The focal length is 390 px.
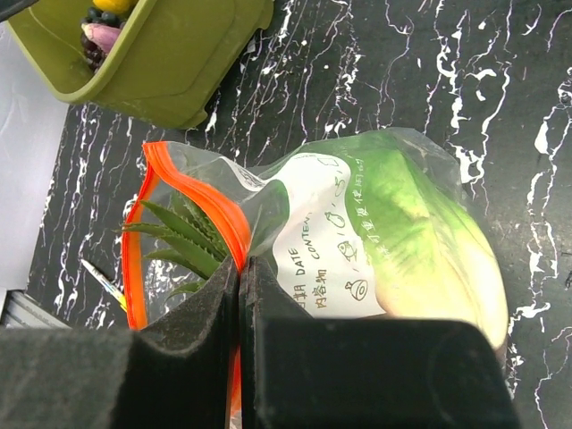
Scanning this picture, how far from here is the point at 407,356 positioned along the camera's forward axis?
0.108 feet

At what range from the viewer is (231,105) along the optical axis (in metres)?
0.506

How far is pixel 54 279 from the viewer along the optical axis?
65.5 cm

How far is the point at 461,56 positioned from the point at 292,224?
296 millimetres

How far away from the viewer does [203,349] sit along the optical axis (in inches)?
2.54

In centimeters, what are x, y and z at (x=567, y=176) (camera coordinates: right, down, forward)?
(22.0, -3.0, 31.6)

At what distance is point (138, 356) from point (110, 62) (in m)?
0.399

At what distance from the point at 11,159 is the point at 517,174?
0.780m

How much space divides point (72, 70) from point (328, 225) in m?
0.507

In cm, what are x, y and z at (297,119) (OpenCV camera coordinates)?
(1.2, -11.0, 45.1)

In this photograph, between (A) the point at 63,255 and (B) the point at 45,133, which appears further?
(B) the point at 45,133

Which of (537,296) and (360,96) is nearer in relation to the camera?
(537,296)

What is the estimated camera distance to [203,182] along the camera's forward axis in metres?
0.169

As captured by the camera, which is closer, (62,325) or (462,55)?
(462,55)

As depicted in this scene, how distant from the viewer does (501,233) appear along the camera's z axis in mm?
331

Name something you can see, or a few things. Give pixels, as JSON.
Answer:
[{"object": "zipper", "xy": [191, 191]}]

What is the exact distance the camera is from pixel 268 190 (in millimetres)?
176

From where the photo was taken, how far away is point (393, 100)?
1.301 ft
